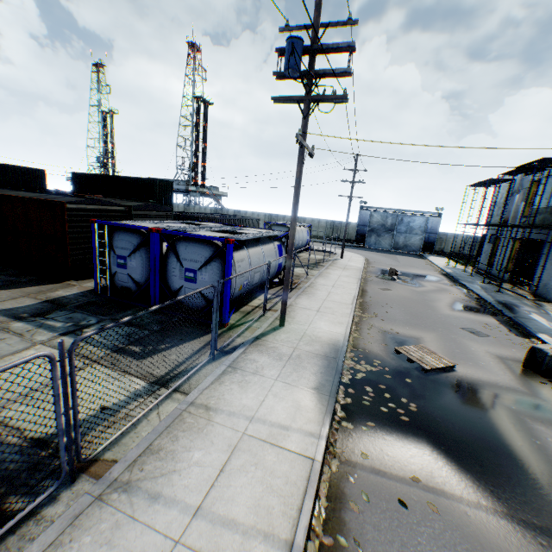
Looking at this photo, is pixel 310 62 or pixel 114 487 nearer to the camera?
pixel 114 487

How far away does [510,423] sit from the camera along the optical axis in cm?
645

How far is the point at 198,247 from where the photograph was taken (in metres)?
9.40

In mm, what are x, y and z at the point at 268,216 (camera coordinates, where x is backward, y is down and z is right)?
(-48812, -10449, -1297)

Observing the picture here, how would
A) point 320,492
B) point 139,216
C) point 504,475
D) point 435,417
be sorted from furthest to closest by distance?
1. point 139,216
2. point 435,417
3. point 504,475
4. point 320,492

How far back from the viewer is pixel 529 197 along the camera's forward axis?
1827 centimetres

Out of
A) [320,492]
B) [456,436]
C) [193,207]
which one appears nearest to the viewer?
[320,492]

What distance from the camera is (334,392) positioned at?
659cm

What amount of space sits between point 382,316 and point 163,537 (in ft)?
37.7

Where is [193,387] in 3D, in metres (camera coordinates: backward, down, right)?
(-6.25, 2.53, -1.87)

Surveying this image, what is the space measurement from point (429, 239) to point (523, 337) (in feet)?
107

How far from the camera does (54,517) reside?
139 inches

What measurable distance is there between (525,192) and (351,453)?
884 inches

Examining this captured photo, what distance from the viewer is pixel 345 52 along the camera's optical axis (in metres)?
7.94

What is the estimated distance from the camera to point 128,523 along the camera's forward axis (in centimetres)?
354

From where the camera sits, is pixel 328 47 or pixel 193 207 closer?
pixel 328 47

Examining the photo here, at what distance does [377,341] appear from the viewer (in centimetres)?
1008

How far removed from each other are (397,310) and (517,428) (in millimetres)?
7889

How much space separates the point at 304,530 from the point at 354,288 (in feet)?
45.6

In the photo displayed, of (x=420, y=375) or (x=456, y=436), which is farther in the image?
(x=420, y=375)

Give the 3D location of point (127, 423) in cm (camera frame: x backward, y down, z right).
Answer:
(-508, 272, -274)

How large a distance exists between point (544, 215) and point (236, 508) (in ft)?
91.4

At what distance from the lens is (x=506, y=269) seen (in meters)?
19.4
